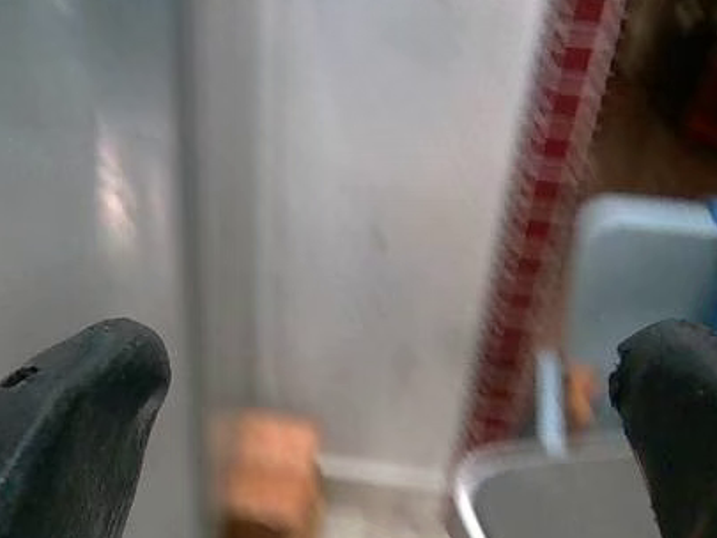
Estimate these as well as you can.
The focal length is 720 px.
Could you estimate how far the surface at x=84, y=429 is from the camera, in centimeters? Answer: 7.3
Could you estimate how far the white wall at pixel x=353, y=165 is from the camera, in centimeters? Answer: 89.6
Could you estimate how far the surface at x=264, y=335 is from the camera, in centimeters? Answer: 100.3
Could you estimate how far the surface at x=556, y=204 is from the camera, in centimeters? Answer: 87.0
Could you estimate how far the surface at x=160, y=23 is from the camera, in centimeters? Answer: 40.7
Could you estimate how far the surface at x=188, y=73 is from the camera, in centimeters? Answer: 41.9
